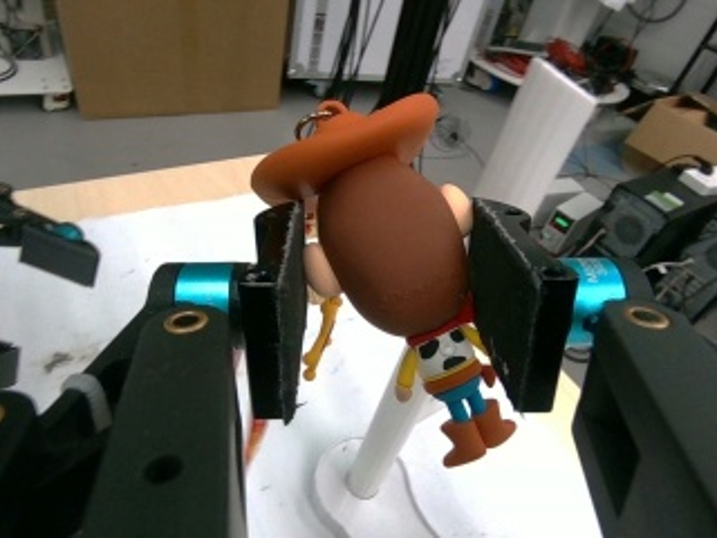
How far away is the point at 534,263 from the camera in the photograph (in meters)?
0.085

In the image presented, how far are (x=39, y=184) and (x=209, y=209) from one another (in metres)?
1.188

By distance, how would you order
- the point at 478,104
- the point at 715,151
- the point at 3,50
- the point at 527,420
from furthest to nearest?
the point at 478,104 > the point at 715,151 > the point at 3,50 > the point at 527,420

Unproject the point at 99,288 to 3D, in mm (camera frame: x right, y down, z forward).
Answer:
(-197, 15, 365)

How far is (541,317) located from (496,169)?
73mm

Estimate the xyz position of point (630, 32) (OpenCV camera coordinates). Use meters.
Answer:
(1.539, -1.336, 2.767)

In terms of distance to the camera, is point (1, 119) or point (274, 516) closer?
point (274, 516)

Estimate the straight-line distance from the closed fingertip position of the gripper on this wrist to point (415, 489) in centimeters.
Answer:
21.5

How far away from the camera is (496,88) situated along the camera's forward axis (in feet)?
8.875

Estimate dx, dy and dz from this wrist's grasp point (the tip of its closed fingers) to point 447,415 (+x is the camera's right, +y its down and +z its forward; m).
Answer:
(0.055, 0.094, 0.229)

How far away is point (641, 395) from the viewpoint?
62mm

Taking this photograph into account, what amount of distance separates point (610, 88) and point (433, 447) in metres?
2.761

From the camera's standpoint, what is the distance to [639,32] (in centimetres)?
274.1

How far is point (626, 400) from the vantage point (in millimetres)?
66

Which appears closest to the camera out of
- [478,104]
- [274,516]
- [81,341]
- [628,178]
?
[274,516]

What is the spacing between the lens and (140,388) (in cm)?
6.0

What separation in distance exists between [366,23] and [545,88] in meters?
1.910

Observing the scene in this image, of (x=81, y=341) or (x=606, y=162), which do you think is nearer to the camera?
(x=81, y=341)

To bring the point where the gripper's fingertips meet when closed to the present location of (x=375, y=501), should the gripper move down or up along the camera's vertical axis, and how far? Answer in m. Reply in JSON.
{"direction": "down", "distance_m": 0.124}

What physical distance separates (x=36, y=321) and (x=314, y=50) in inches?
68.19

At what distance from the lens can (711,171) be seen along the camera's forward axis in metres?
1.372

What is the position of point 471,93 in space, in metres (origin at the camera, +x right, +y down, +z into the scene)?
(0.600, -0.934, 2.593)

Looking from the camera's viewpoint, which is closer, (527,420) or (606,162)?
(527,420)

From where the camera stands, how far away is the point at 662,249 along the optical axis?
1.331m

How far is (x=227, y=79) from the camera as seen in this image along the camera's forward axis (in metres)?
1.721

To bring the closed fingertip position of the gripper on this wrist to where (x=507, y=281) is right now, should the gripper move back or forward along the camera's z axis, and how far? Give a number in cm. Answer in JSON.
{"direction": "back", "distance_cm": 1.9}

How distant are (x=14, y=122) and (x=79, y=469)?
1897 mm
